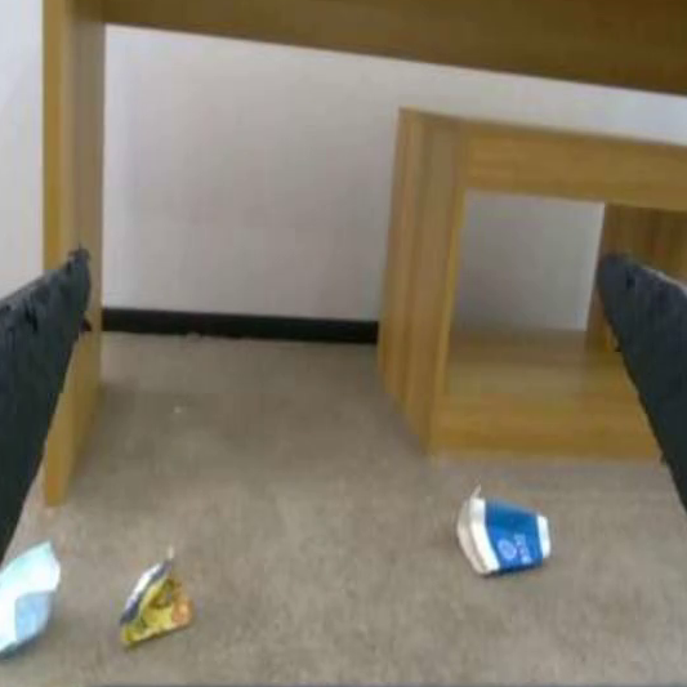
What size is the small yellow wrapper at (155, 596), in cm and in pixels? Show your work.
True size ≈ 7.8 cm
Edges: (124, 609), (181, 587)
Size in pixels = √((181 - 124)² + (609 - 587)²) = 61 px
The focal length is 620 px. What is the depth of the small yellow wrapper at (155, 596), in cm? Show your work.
Depth = focal length · true size / size in pixels = 620 · 7.8 / 61 = 79.3 cm
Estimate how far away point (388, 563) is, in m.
0.891
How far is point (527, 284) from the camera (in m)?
1.645
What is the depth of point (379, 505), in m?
1.011
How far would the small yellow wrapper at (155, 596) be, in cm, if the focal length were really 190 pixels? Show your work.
Depth = focal length · true size / size in pixels = 190 · 7.8 / 61 = 24.3 cm
